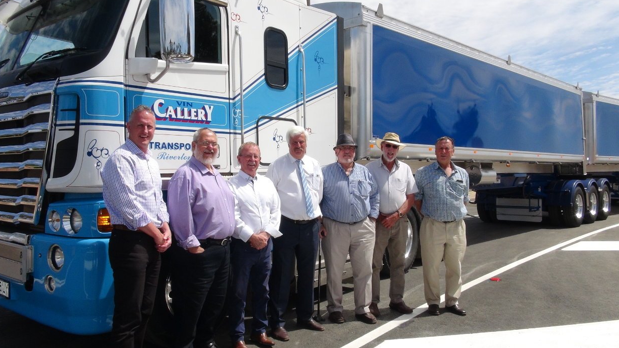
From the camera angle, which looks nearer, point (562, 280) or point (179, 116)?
point (179, 116)

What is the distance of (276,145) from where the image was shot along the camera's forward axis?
498cm

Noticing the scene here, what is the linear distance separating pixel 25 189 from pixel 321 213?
2.59 meters

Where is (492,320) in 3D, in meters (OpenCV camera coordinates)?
(1.86, 1.49, 5.20)

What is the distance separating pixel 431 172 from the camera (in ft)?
18.1

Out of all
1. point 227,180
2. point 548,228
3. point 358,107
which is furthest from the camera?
point 548,228

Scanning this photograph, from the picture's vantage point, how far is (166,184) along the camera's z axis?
406 centimetres

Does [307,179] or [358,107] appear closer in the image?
[307,179]

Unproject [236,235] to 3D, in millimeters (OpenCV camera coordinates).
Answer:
(-601, 503, 4127)

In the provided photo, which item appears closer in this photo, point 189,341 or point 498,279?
point 189,341

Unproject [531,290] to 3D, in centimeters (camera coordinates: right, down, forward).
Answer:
(274, 144, 633)

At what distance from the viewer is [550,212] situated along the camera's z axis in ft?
40.9

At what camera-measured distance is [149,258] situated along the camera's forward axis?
351 cm

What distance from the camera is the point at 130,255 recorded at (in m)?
3.39

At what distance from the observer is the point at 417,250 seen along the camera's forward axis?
7252 mm

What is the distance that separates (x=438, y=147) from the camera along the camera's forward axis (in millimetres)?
5438

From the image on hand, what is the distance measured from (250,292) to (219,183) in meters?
1.50

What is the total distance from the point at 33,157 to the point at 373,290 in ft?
11.3

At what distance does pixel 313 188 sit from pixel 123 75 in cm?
194

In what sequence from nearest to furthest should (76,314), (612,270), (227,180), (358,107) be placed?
(76,314), (227,180), (358,107), (612,270)

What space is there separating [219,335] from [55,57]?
283 centimetres

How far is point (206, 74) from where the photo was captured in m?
4.32

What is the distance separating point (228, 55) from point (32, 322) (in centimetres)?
340
